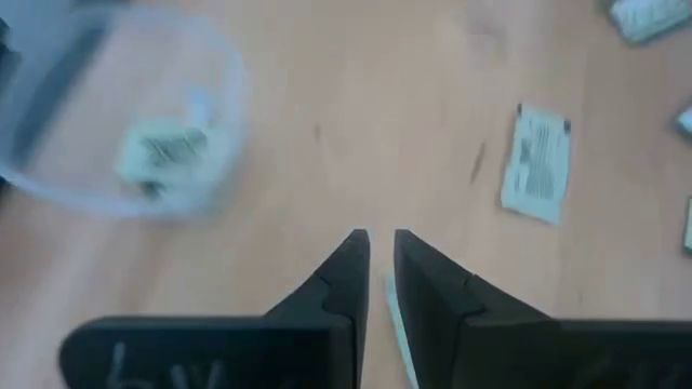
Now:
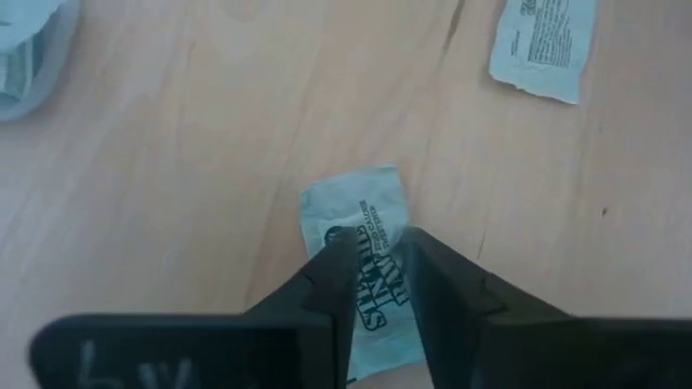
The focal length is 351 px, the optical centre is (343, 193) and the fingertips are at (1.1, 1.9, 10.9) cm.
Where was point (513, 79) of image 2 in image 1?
[516, 206]
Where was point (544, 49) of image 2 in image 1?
[535, 187]
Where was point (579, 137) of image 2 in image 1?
[560, 246]
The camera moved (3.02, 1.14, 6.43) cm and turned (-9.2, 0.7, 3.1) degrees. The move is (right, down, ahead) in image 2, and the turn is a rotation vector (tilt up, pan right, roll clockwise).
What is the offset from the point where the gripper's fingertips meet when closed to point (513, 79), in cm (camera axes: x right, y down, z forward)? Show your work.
Match in image 1: (516, 206)
Lens distortion: small
Corrected for the turn = (516, 206) rotated by (9.2, -0.7, -3.1) degrees = (511, 140)
Shift in y = 140 - 79 = 61 px
Pixels from centre = 140 - 193 = -53 px
Depth = (focal length × move down - pixels from centre × move ahead) / shift = (351 × 1.14 - (-53) × 6.43) / 61 = (400.14 - (-340.79)) / 61 = 740.93 / 61 = 12.1 cm
Right of the camera = (x - centre x) × depth / focal length = (513 - 343) × 12.1 / 351 = 5.9 cm
Down from the camera = (y - centre y) × depth / focal length = (79 - 193) × 12.1 / 351 = -3.9 cm
Offset = (right, down, depth) - fingertips = (5.9, -3.9, 12.1) - (1.1, 1.9, 10.9) = (4.8, -5.8, 1.2) cm
Would the fingertips close on that exact spot? no
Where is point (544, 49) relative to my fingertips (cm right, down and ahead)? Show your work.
Match in image 1: (535, 187)
Lens distortion: small
Corrected for the turn = (535, 187) rotated by (9.2, -0.7, -3.1) degrees = (531, 120)
Shift in y = 120 - 49 = 71 px
Pixels from centre = 120 - 193 = -73 px
Depth = (focal length × move down - pixels from centre × move ahead) / shift = (351 × 1.14 - (-73) × 6.43) / 71 = (400.14 - (-469.39)) / 71 = 869.53 / 71 = 12.2 cm
Right of the camera = (x - centre x) × depth / focal length = (544 - 343) × 12.2 / 351 = 7.0 cm
Down from the camera = (y - centre y) × depth / focal length = (49 - 193) × 12.2 / 351 = -5.0 cm
Offset = (right, down, depth) - fingertips = (7.0, -5.0, 12.2) - (1.1, 1.9, 10.9) = (5.9, -6.9, 1.3) cm
Would the fingertips close on that exact spot? no
